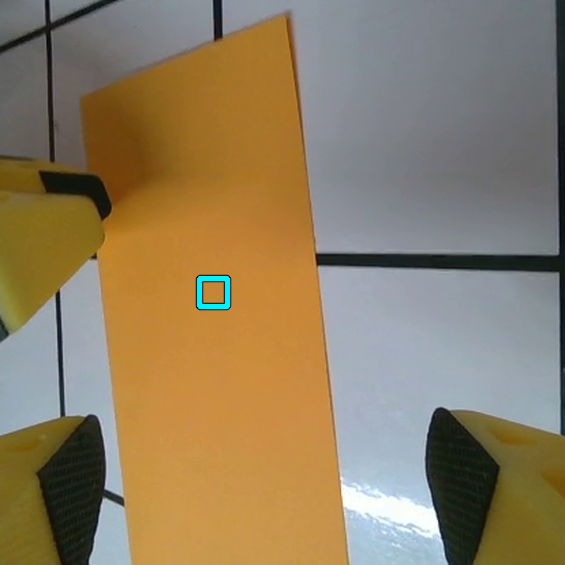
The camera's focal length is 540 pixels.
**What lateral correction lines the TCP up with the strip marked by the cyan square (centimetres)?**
Roughly 1.6 cm to the left.

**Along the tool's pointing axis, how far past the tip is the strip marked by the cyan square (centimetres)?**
8.8 cm or so.

